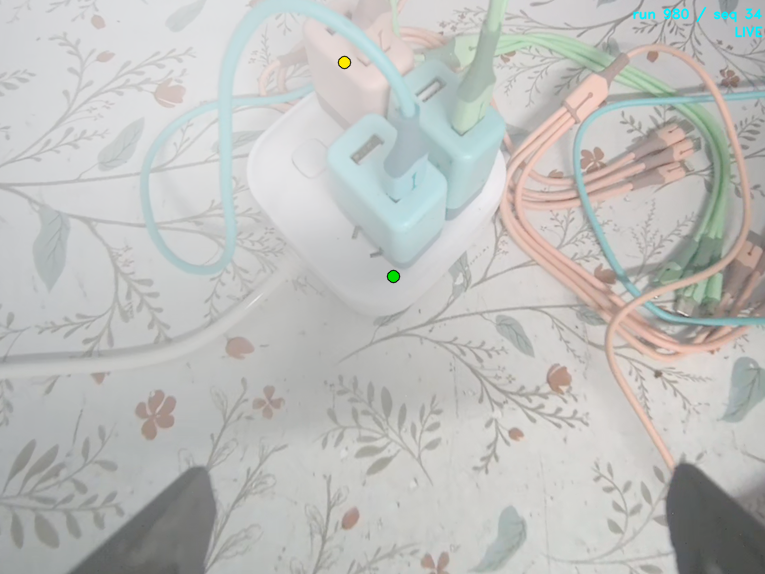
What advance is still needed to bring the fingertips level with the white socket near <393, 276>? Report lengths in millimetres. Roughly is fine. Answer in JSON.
{"result_mm": 100}
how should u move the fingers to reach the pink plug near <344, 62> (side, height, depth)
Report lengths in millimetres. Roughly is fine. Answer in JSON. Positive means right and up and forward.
{"right_mm": -32, "up_mm": 63, "forward_mm": 114}
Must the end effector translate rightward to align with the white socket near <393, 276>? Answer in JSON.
{"result": false}
